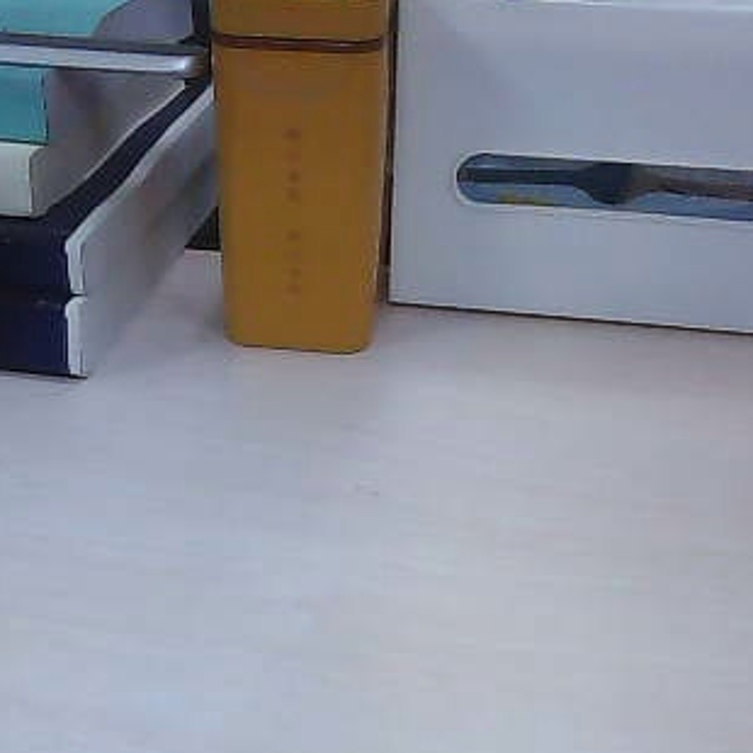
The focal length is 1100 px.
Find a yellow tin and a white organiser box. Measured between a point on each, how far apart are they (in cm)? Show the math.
Yellow tin: at (302, 139), depth: about 39.1 cm
White organiser box: at (691, 139), depth: about 40.7 cm
Gap in the image plane: about 14.2 cm
Depth gap = 40.7 - 39.1 = 1.6 cm
Straight-line distance = sqrt(gap in the image plane^2 + depth gap^2) = sqrt(14.2^2 + 1.6^2) = 14.3 cm
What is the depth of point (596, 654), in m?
0.300
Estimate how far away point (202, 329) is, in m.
0.453
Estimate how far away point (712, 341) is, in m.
0.447
